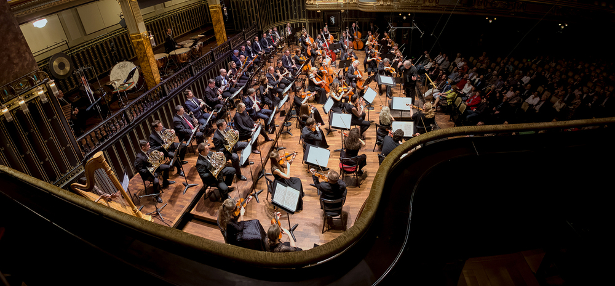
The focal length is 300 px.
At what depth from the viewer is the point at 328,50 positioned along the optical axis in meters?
13.0

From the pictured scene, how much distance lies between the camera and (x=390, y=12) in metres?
16.6

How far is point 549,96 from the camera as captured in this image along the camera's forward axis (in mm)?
7883

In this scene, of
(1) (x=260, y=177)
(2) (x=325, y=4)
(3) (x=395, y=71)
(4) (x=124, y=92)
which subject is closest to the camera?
(1) (x=260, y=177)

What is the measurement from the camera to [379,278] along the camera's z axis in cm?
201

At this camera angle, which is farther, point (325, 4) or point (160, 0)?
point (325, 4)

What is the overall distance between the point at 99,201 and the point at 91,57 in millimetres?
8594

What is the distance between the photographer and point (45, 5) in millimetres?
5965

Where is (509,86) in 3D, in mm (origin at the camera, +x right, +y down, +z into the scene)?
(6038, -1682, 8867)

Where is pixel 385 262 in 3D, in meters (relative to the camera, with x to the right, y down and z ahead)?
(0.56, 0.86, 2.13)

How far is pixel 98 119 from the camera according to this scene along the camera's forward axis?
749 centimetres

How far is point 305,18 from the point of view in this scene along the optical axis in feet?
61.5

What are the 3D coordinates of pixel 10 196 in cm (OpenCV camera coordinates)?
(-236, 42, 235)

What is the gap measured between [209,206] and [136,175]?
2.36 metres

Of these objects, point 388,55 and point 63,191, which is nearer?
point 63,191

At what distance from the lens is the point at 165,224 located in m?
5.14

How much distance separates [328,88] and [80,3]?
670 centimetres

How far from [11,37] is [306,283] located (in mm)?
5583

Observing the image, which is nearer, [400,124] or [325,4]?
[400,124]

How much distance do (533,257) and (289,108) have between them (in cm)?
684

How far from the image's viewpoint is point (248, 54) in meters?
11.8

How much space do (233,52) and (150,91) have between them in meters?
5.12

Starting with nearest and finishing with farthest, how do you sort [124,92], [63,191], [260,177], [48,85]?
[63,191]
[48,85]
[260,177]
[124,92]
